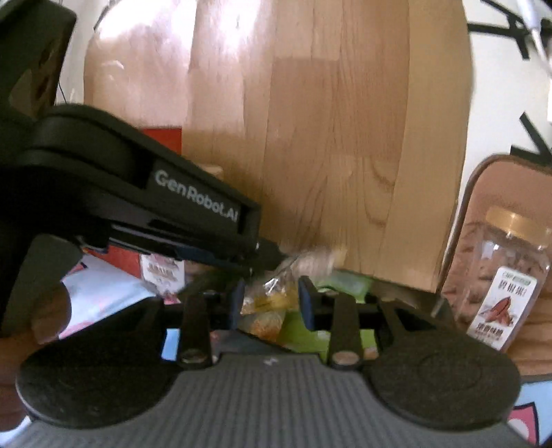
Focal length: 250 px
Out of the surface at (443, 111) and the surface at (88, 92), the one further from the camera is the surface at (88, 92).
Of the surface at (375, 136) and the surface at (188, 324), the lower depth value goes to the surface at (188, 324).
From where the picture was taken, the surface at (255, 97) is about 32 centimetres away.
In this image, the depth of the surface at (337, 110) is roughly 28 centimetres.
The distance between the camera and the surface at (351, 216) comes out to 32 centimetres.
